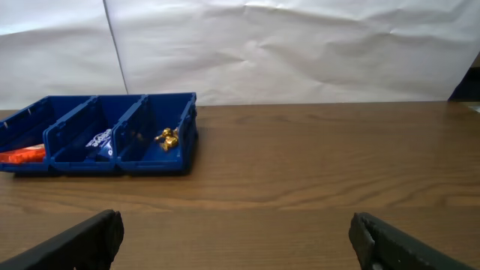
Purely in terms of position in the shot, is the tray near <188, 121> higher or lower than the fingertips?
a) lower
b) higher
b) higher
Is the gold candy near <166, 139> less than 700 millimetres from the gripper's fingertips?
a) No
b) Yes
b) Yes
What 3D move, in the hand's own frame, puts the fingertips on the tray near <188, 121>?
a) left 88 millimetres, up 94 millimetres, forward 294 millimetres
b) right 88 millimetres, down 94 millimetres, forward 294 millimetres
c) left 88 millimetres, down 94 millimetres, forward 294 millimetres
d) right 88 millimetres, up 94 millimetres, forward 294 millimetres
c) left 88 millimetres, down 94 millimetres, forward 294 millimetres
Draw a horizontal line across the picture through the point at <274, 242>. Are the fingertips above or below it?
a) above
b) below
a) above
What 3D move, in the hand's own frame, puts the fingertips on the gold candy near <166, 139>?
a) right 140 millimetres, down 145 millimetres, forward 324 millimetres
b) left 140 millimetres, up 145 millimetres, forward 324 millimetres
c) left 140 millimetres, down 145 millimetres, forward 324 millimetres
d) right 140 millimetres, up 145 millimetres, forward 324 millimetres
c) left 140 millimetres, down 145 millimetres, forward 324 millimetres
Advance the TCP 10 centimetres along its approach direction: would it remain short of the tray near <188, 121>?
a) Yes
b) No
a) Yes
